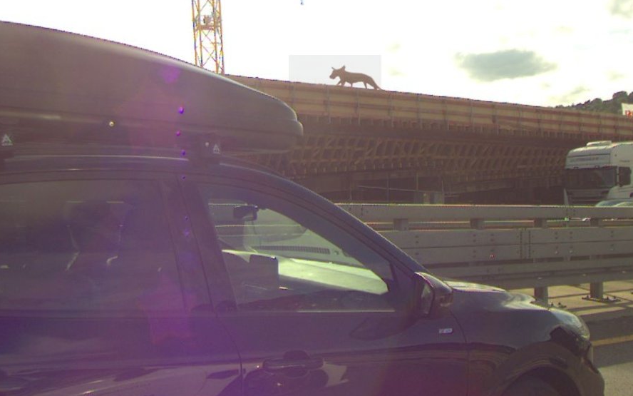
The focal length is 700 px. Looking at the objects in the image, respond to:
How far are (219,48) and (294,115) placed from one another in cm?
3229

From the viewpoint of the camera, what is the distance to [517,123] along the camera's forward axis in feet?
124

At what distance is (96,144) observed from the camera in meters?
2.43

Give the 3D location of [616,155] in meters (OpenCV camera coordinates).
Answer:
(12.59, -1.77, 33.07)

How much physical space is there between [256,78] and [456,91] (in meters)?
11.8

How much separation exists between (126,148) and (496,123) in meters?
36.0

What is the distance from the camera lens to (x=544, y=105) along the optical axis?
129 ft

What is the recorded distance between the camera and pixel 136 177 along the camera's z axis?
2.20m

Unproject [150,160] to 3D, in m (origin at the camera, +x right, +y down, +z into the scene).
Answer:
(-0.55, -0.12, 2.28)

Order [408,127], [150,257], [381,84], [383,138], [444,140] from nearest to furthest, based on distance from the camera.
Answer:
[150,257] → [381,84] → [408,127] → [383,138] → [444,140]

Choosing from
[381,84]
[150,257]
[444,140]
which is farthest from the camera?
[444,140]

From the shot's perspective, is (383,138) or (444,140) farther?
(444,140)

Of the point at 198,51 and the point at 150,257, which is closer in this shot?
the point at 150,257

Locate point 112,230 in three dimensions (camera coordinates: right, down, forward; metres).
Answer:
(-0.64, 0.10, 2.12)

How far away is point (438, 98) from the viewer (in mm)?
33849

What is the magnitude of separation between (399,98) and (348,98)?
3147 millimetres

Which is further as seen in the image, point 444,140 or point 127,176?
point 444,140

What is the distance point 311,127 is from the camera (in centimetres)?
3140

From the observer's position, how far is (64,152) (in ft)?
7.37

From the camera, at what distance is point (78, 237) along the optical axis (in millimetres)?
2156

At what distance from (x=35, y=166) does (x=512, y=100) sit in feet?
122

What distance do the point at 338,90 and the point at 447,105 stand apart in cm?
672

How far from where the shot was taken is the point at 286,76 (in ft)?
91.6
